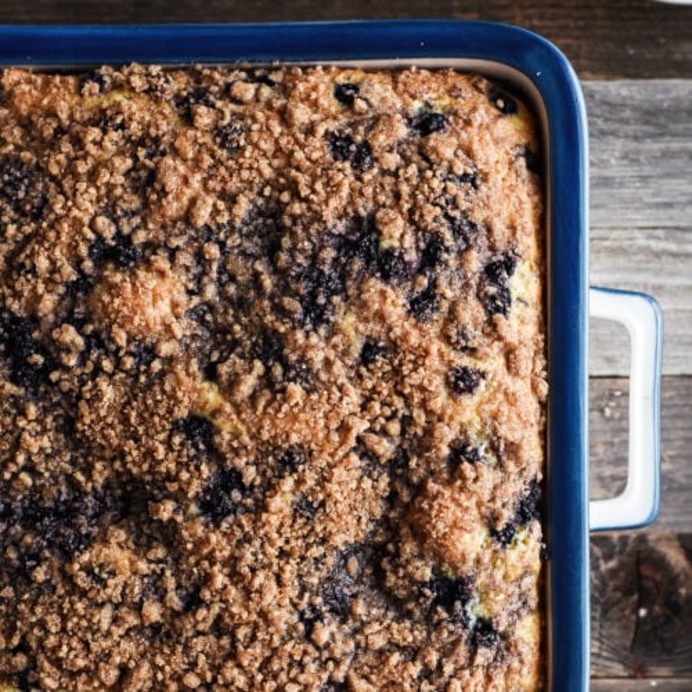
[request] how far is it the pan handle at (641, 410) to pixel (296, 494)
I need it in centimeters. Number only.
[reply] 13.4
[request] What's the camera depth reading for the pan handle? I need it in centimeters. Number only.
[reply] 56.7
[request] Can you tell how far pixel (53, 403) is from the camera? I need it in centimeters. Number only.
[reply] 51.7
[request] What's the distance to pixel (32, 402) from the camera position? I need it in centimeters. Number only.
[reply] 51.8
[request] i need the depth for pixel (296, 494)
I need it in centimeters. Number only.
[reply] 51.3
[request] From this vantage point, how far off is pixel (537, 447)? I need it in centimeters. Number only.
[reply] 52.8
